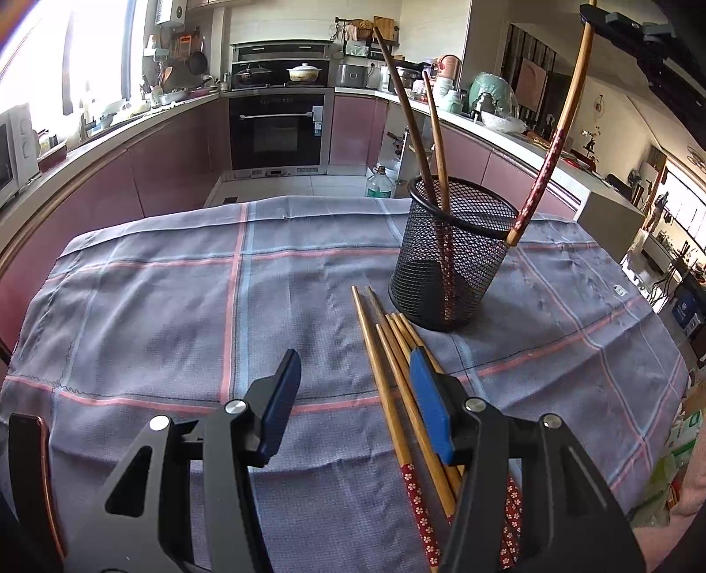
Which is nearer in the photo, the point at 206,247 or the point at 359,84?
the point at 206,247

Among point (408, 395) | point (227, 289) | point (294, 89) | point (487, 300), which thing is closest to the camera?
point (408, 395)

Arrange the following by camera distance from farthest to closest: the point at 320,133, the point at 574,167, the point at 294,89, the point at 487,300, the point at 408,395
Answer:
the point at 320,133, the point at 294,89, the point at 574,167, the point at 487,300, the point at 408,395

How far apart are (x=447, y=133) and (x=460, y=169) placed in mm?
212

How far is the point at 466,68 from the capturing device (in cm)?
118.6

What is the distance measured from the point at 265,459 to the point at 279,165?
2398 mm

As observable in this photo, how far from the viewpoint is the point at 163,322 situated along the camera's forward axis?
180mm

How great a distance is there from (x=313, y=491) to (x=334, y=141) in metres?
2.357

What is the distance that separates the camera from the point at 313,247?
0.270 m

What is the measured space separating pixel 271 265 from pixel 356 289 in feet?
0.274

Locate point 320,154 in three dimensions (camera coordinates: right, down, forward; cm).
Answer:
(-29.6, -111.2, 212.2)

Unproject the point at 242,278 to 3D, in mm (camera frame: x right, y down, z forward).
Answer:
(-101, -6, 229)

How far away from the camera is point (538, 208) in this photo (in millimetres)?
643

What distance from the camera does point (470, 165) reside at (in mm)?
942

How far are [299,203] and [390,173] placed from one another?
1.621m

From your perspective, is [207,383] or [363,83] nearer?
[207,383]

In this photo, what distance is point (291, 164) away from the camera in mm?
2131

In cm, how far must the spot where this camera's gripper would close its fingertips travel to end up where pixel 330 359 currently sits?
5.9

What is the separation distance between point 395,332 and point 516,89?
3.809m

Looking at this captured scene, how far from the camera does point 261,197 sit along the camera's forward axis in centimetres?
187.1

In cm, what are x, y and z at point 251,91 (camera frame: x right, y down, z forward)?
(-79.6, -149.4, 158.4)

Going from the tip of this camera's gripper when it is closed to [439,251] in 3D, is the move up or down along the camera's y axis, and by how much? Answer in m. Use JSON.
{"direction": "up", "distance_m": 0.057}

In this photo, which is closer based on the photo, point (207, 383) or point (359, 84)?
point (207, 383)

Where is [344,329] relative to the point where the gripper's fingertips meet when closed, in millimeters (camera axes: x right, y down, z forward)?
(-8, -1, 74)

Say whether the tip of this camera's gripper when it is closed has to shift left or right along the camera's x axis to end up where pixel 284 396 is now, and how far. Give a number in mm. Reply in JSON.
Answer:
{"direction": "left", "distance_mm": 26}

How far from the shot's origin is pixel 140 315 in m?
0.178

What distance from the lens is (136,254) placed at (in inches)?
8.88
